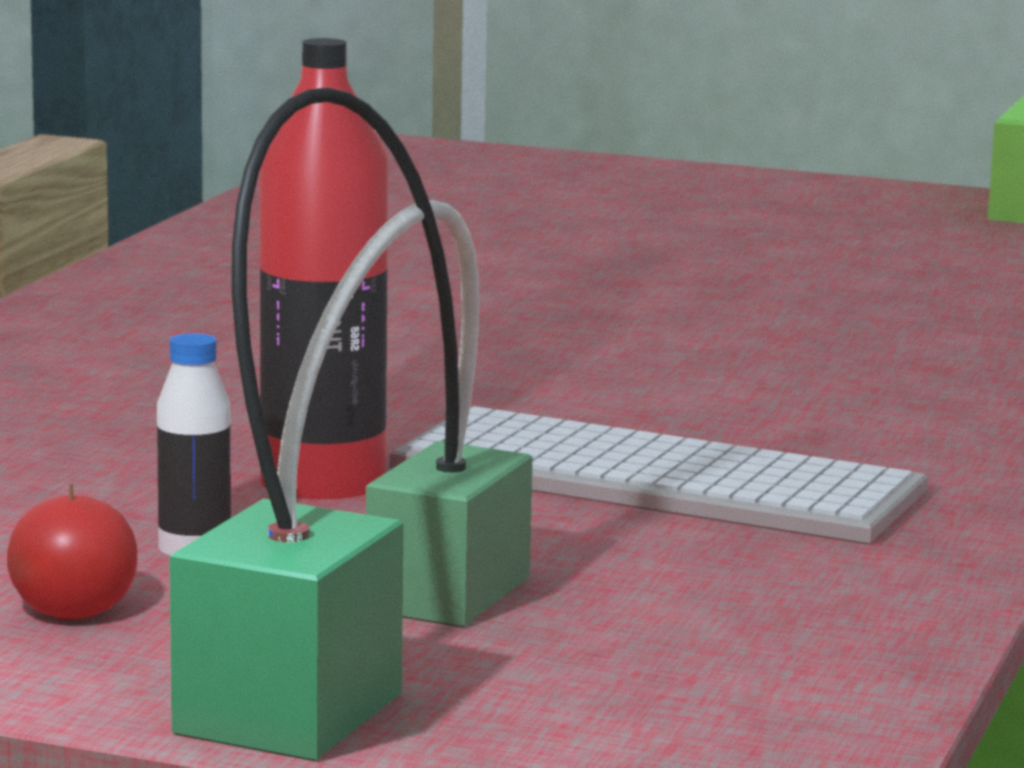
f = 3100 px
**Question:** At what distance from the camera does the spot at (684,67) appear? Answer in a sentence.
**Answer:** The depth is 5.28 m.

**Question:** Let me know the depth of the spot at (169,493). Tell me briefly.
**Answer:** Approximately 2.01 m.

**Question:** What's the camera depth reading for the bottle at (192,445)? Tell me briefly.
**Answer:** Around 1.99 m.

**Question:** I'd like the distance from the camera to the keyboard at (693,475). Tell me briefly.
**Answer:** Depth: 2.15 m.

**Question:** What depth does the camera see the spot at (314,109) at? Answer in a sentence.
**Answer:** I'd say 2.08 m.

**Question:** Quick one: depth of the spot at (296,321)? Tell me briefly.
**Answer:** Looks like 2.10 m.

